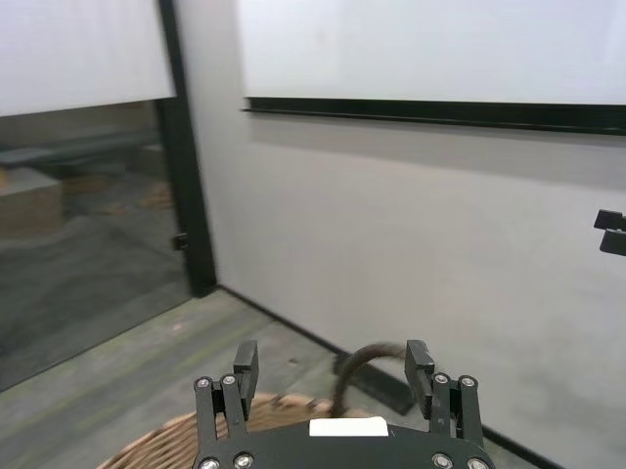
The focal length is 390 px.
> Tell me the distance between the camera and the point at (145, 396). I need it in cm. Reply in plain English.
It's roughly 148 centimetres from the lens.
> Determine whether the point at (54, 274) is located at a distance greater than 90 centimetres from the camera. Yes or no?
Yes
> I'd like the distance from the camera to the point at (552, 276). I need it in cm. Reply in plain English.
Estimated at 96 centimetres.
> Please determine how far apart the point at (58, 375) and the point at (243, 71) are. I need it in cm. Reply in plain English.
About 146 centimetres.
